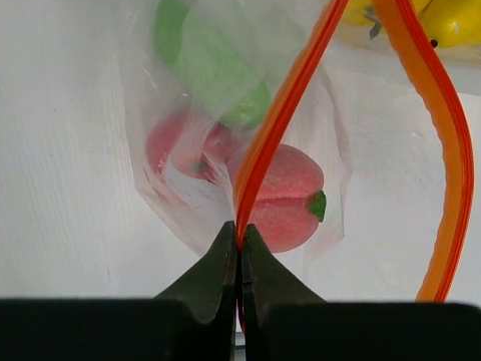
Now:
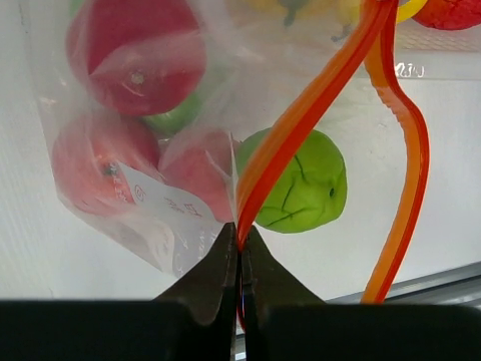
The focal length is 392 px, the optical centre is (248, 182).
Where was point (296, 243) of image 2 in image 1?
[349, 257]
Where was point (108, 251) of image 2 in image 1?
[167, 239]
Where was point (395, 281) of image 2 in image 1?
hidden
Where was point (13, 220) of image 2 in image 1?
[86, 197]
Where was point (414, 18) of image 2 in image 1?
out of view
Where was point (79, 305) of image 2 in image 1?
on the gripper
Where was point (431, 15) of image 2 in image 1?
out of view
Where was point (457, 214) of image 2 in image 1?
out of view
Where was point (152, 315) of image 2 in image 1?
on the gripper
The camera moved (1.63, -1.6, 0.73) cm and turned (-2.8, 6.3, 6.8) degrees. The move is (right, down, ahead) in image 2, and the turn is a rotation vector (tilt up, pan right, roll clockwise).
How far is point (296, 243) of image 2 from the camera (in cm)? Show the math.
Match in image 1: (349, 257)
Lens distortion: small
With the camera's turn undone = (349, 257) rotated by (2.8, -6.3, -6.8) degrees = (310, 226)
Shift in y = 226 - 243 = -17 px
Pixels from centre = 226 - 182 = 44 px
Depth = (focal length * move down - pixels from centre * move ahead) / shift = (392 * (-1.6) - 44 * 0.73) / (-17) = (-627.2 - 32.12) / (-17) = -659.32 / (-17) = 38.8 cm
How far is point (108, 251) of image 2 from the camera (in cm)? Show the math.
Match in image 1: (167, 239)
Lens distortion: small
With the camera's turn undone = (167, 239) rotated by (2.8, -6.3, -6.8) degrees = (128, 233)
Shift in x = 128 - 108 = 20 px
Pixels from centre = 128 - 248 = -120 px
Depth = (focal length * move right - pixels from centre * move ahead) / shift = (392 * 1.63 - (-120) * 0.73) / 20 = (638.96 - (-87.6)) / 20 = 726.56 / 20 = 36.3 cm
